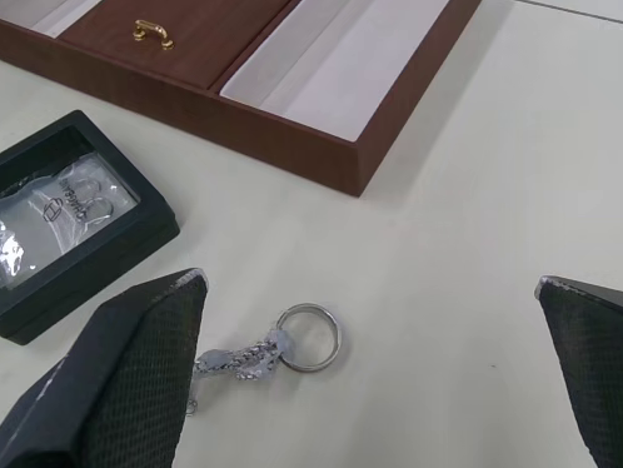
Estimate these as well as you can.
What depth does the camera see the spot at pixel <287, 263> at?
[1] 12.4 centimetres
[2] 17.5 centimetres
2
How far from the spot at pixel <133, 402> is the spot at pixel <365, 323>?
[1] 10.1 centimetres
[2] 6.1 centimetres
1
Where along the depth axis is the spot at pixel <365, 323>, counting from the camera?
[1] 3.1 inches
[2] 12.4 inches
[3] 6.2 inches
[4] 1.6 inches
3
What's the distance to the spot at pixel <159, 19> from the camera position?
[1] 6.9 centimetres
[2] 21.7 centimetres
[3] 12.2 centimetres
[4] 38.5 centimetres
2
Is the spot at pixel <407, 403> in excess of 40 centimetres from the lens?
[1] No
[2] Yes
1
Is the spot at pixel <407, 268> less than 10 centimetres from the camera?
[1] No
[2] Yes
1
